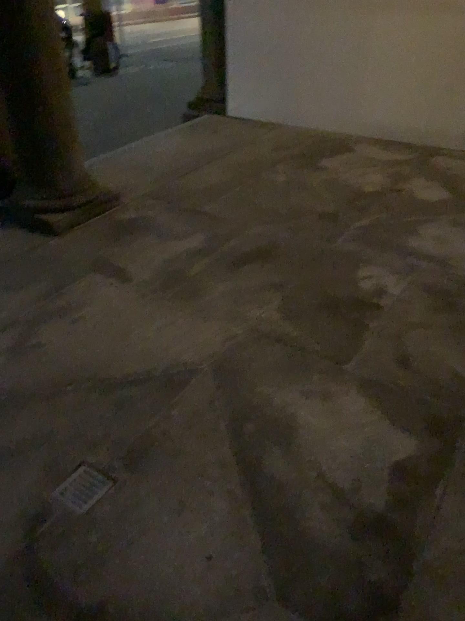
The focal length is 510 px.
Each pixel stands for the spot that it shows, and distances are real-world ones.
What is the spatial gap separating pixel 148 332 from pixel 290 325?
66 centimetres

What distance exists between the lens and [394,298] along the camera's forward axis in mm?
2551

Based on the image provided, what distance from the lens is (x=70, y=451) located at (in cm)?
178

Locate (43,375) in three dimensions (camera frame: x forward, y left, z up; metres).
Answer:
(2.12, 0.78, -0.30)

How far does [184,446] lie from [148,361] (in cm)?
50

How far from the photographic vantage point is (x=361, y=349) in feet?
7.27

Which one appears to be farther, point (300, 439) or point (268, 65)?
point (268, 65)

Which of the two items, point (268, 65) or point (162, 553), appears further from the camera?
point (268, 65)

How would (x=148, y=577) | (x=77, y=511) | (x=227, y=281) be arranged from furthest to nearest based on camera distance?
(x=227, y=281) → (x=77, y=511) → (x=148, y=577)

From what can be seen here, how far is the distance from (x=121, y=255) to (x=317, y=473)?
70.8 inches

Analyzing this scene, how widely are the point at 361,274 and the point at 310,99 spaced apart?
2820 millimetres

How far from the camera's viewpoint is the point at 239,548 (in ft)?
4.84

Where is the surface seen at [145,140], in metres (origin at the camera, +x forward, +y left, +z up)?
(4.90, 0.82, 1.56)

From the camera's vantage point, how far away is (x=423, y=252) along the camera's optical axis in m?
2.95

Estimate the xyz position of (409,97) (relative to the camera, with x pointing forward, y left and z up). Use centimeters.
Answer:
(443, -153, 178)

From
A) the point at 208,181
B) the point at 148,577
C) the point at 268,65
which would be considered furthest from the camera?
the point at 268,65

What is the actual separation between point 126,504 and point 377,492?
31.2 inches

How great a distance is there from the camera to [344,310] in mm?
2467

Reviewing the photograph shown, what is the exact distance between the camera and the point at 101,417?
192 cm

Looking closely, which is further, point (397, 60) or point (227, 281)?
point (397, 60)

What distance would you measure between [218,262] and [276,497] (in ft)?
5.08

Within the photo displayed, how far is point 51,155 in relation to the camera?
3098mm

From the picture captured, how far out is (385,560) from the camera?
1.43 m
